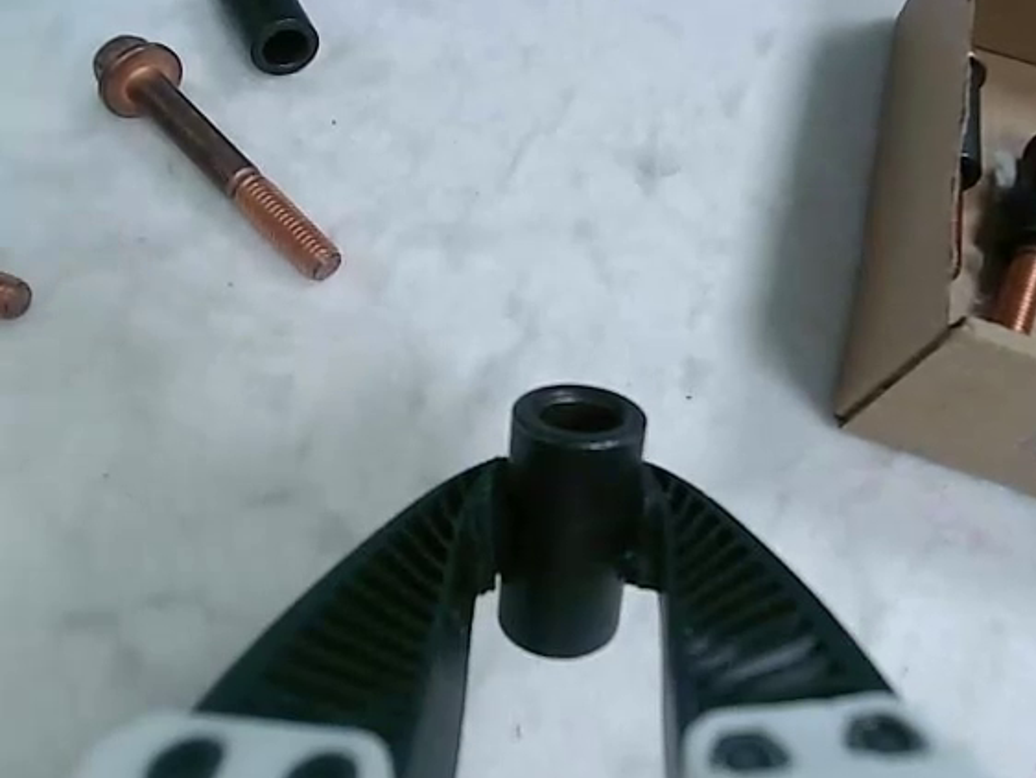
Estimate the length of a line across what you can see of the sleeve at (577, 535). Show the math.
Actual size ≈ 4.2 cm
Edge pixels: (571, 385), (582, 656)
Apparent size = √((582 − 571)² + (656 − 385)²) = 271 px
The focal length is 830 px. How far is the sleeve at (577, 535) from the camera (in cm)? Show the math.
Distance from the camera = focal length × actual size / apparent size = 830 × 4.2 / 271 = 12.9 cm
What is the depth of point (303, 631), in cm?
9.3
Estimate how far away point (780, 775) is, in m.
0.073
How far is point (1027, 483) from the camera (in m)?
0.188
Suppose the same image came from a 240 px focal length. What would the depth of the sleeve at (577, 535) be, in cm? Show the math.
Distance from the camera = focal length × actual size / apparent size = 240 × 4.2 / 271 = 3.7 cm
